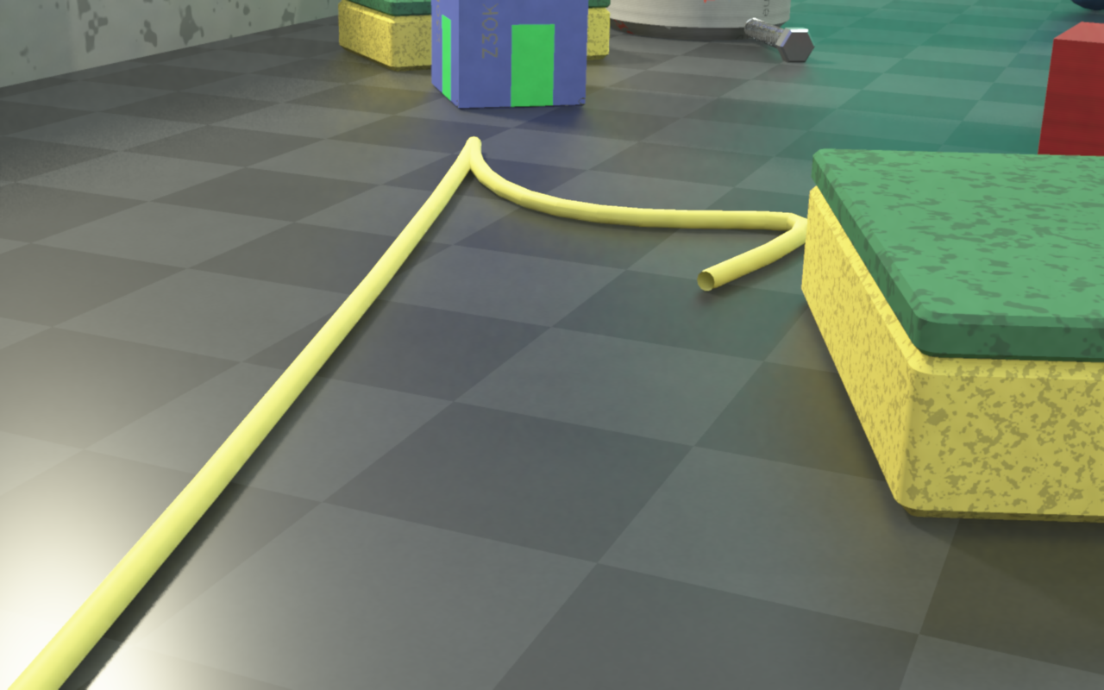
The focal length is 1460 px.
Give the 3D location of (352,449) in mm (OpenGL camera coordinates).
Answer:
(-29, -15, -212)

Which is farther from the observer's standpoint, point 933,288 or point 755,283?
point 755,283

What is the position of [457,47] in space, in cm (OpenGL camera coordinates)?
(-2.9, 9.2, -44.9)

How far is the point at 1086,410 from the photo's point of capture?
0.19 meters

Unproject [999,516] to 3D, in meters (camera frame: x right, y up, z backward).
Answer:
(0.060, -0.023, -0.195)

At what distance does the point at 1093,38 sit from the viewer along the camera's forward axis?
0.40 metres

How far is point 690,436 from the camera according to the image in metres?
0.22

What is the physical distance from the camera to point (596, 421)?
0.22 metres

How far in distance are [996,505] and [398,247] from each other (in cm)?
14.4

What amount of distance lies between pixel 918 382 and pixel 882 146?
0.24 metres

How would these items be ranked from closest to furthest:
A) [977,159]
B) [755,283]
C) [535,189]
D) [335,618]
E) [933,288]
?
[335,618] → [933,288] → [977,159] → [755,283] → [535,189]

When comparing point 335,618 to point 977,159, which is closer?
point 335,618

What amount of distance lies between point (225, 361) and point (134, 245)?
75 millimetres

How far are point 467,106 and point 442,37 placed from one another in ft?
0.10

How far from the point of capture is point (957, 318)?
0.606 feet

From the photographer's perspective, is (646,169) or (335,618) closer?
(335,618)

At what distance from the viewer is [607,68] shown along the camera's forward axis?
1.758 feet

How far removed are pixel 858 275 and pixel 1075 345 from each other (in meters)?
0.05

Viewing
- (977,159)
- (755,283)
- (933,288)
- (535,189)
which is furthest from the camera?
(535,189)

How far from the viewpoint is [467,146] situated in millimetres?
388

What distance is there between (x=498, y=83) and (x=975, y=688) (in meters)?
0.33

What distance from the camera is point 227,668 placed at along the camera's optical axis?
158mm

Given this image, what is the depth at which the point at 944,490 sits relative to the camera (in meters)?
0.19
